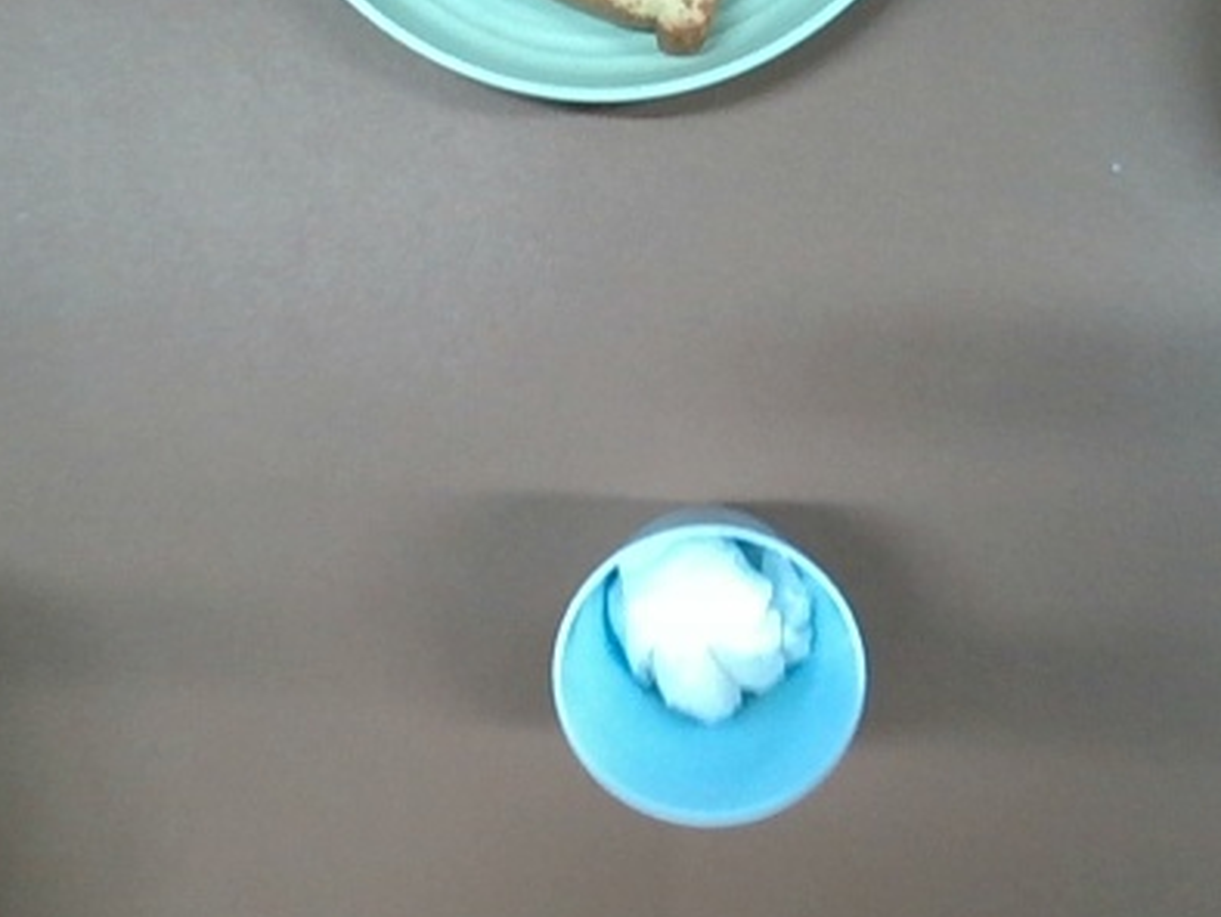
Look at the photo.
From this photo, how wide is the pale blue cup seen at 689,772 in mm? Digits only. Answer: 83
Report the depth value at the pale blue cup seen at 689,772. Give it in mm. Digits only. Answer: 327
